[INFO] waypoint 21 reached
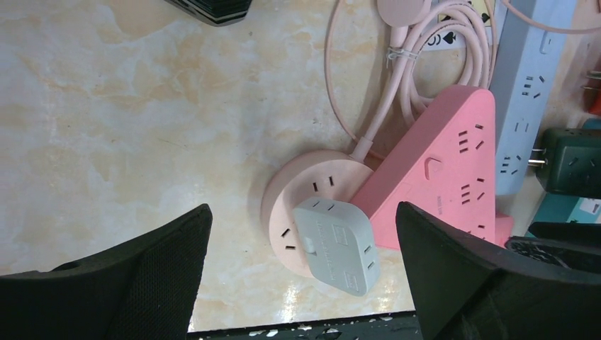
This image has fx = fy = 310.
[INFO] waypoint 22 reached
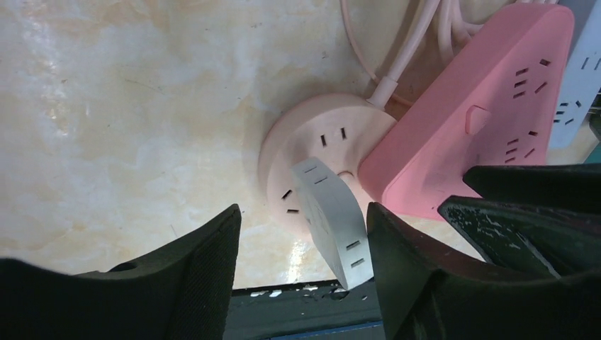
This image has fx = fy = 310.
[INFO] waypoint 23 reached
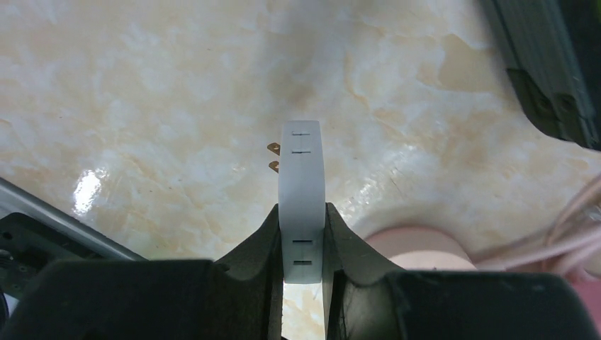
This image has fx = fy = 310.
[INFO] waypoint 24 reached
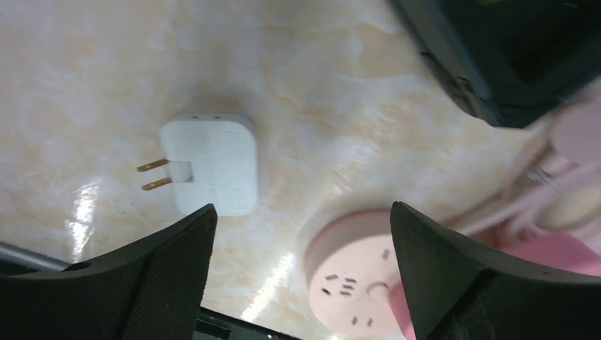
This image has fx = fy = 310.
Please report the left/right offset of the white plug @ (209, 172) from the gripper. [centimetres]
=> left: 5.7 cm
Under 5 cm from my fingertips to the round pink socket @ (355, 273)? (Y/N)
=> N
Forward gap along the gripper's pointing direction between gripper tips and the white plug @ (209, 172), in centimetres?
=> approx. 3.6 cm
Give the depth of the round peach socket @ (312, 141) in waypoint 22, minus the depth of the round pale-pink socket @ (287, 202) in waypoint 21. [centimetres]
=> -4.1 cm
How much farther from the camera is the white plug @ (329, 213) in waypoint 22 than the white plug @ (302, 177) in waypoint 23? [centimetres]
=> 3.4 cm
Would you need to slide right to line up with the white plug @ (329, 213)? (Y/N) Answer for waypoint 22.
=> Y
